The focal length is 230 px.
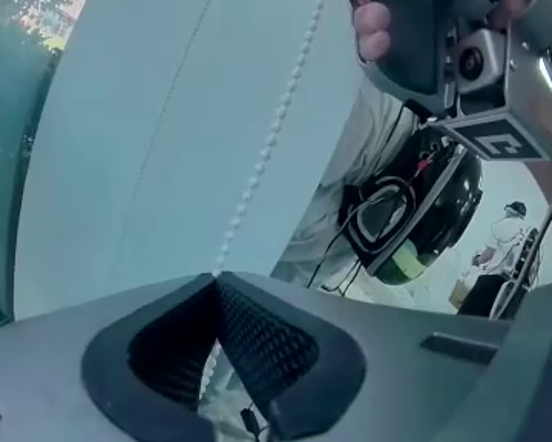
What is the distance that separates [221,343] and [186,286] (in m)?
0.038

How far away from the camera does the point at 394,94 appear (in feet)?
0.465

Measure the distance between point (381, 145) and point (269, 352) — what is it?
23.82 inches

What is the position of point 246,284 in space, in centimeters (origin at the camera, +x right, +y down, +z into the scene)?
(-1.2, 2.7, 9.8)

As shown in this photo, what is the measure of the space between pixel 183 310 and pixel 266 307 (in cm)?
3.1

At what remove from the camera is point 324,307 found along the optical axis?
0.275 ft

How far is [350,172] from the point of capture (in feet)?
1.948

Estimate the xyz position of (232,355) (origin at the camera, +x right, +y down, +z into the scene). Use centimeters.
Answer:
(-1.7, 6.4, 10.6)

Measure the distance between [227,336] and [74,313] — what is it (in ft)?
0.215

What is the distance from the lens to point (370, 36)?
0.352ft

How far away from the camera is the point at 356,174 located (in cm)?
60.0

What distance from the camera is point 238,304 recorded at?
0.095 metres

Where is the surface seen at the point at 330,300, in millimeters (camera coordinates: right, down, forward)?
(20, 29, 89)

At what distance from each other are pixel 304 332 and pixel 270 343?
1.8cm

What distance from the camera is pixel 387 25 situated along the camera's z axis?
109mm

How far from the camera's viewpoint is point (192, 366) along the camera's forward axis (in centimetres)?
9.2

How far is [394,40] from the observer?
11.5 centimetres
